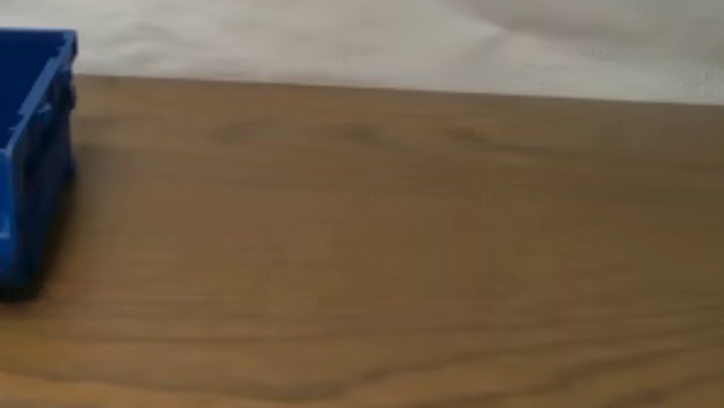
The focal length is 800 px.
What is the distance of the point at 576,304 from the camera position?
0.413 m

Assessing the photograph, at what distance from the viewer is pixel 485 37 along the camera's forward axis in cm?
59.9

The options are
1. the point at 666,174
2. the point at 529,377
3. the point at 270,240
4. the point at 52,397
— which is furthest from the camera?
the point at 666,174

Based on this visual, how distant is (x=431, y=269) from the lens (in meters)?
0.419

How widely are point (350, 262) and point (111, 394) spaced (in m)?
0.146

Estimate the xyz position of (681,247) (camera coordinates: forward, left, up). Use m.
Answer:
(0.470, -0.172, -0.024)

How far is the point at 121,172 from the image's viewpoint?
45.8 cm

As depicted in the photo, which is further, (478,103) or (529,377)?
(478,103)

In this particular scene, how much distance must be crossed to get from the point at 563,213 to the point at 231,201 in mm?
192

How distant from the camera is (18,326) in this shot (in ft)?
1.109

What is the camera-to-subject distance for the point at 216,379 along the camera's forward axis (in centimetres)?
33.1

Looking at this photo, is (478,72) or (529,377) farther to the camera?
(478,72)

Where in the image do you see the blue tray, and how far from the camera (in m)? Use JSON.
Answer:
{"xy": [50, 157], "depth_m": 0.382}

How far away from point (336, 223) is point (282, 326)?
3.67 inches

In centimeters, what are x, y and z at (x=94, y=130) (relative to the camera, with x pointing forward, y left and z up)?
(49.6, 17.3, 4.7)

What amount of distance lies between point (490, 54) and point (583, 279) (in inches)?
9.13

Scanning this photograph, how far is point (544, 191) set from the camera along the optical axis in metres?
0.502

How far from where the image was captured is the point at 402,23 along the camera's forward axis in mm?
587
